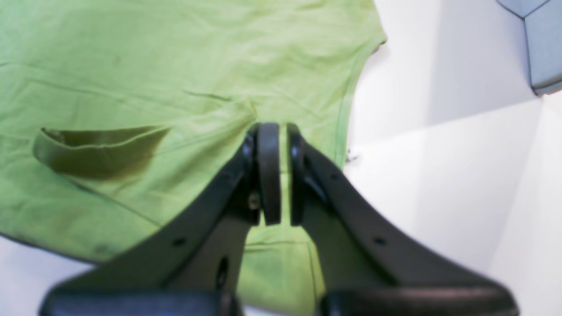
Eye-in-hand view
Q1. How far away does point [216, 49] sit from the point where this was shot? Give it in cm. Tell me briefly.
A1. About 20.1 centimetres.

Q2. What's the difference between how far point [409, 22] is and how far the T-shirt at [153, 66] is from the camera? Give it in cm. Tell me briefly.
A2. By about 6.4 centimetres.

Q3. What's the spatial distance between point [409, 22] and the T-shirt at [153, 66]? Give it in cm. Tell me briefly.
A3. approx 25.4 centimetres

Q4. Compute the depth of point [416, 118] in camera coordinates. Give it in cm. Tell me briefly.
A4. 23.0 centimetres or so.

Q5. how far away is point [73, 32] from the camera in this shot
Give it in cm. Answer in a sentence.
A5. It's 18.1 centimetres away.

Q6. Checking: how far is point [27, 202] from my camera right now? Give it in cm. Answer in a sentence.
A6. Its depth is about 15.4 centimetres.

Q7. Tell me the distance from the viewpoint to point [213, 241]. Give it in cm. Answer in a sentence.
A7. Its depth is about 6.4 centimetres.

Q8. What is the depth value of point [134, 216]? Give it in cm. Tell me briefly.
A8. Somewhere near 16.3 centimetres.

